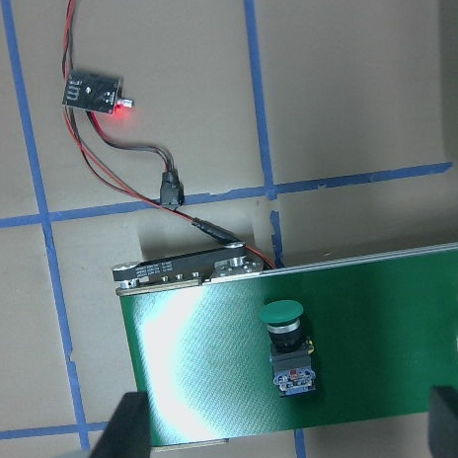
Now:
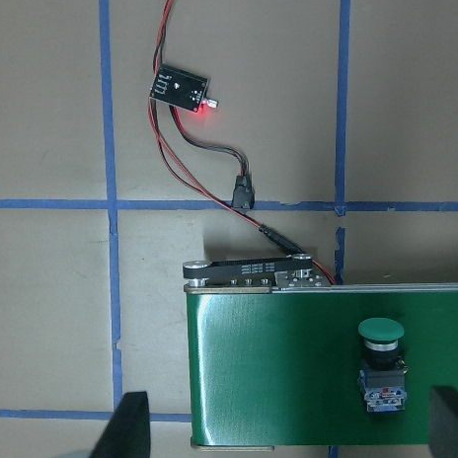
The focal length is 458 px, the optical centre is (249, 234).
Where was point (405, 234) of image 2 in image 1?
[339, 209]
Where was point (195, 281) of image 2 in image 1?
[126, 283]
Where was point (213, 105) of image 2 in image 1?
[129, 104]
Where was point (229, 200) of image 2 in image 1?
[158, 198]
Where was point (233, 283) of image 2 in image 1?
[164, 280]
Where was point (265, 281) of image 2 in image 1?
[195, 275]
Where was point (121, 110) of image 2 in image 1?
[40, 122]
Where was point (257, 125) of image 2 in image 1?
[175, 120]
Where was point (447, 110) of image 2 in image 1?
[363, 79]
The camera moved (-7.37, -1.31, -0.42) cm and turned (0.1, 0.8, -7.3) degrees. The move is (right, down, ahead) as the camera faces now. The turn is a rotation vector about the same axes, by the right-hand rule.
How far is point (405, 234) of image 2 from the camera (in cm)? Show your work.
Same point in image 1: (339, 209)
Lens distortion: small
With the camera's turn undone = (339, 209) rotated by (-0.1, -0.8, 7.3) degrees = (335, 221)
Parallax in x = 335 - 405 = -70 px
Pixels from centre = 335 - 249 = 86 px
Depth = (focal length × move right - pixels from centre × move ahead) / parallax = (458 × (-7.37) - 86 × (-0.42)) / (-70) = (-3375.46 - (-36.12)) / (-70) = -3339.34 / (-70) = 47.7 cm
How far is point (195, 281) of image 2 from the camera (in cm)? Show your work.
Same point in image 1: (126, 283)
Lens distortion: small
With the camera's turn undone = (126, 283) rotated by (-0.1, -0.8, 7.3) degrees = (114, 268)
Parallax in x = 114 - 195 = -81 px
Pixels from centre = 114 - 249 = -135 px
Depth = (focal length × move right - pixels from centre × move ahead) / parallax = (458 × (-7.37) - (-135) × (-0.42)) / (-81) = (-3375.46 - 56.7) / (-81) = -3432.16 / (-81) = 42.4 cm
